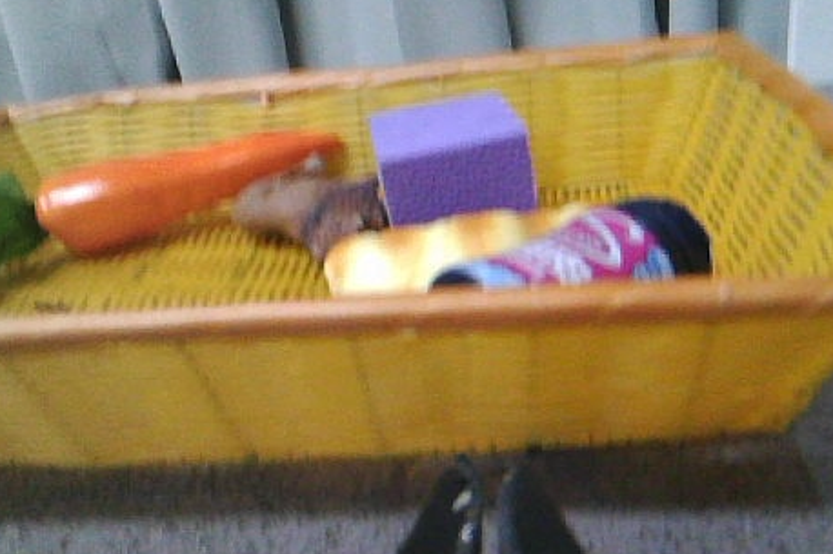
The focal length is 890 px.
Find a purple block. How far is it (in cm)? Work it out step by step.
Pixel: (450, 157)
Edge pixels: (381, 172), (528, 147)
Span in pixels = sqrt((528 - 381)**2 + (172 - 147)**2) = 149 px
Physical span ~ 5.7 cm
Distance from the camera = focal length * physical span / span in pixels = 890 * 5.7 / 149 = 34.0 cm
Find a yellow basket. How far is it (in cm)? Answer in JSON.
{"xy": [204, 344], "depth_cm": 20.6}
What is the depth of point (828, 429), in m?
0.259
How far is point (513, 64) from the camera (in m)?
0.439
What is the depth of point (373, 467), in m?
0.263
